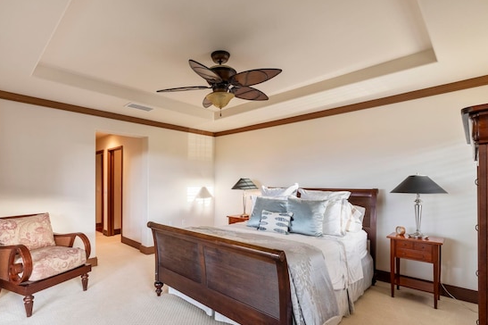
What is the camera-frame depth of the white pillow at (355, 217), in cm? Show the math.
Edge pixels: (357, 205), (354, 232)
Real size across the view ≈ 34.3 cm
Size in pixels = sqrt((357 - 354)^2 + (232 - 205)^2) = 27 px
Focal length ≈ 280 px
Depth = focal length * real size / size in pixels = 280 * 34.3 / 27 = 355.7 cm
